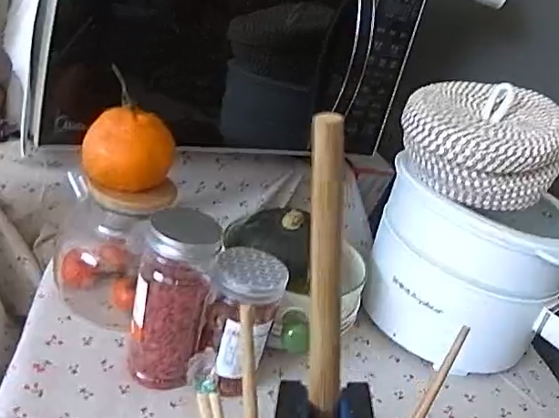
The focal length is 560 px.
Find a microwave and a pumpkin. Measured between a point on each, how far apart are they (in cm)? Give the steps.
Microwave: at (237, 28), depth ~ 55.7 cm
Pumpkin: at (126, 144), depth ~ 43.4 cm
Offset in the image plane ~ 16.6 cm
Depth offset = 55.7 - 43.4 = 12.3 cm
Distance = sqrt(offset in the image plane**2 + depth offset**2) = sqrt(16.6**2 + 12.3**2) = 20.7 cm
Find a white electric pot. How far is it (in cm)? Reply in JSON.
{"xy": [450, 267], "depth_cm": 53.0}
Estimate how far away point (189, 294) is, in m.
0.41
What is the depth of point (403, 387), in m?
0.55
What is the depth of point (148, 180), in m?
0.46
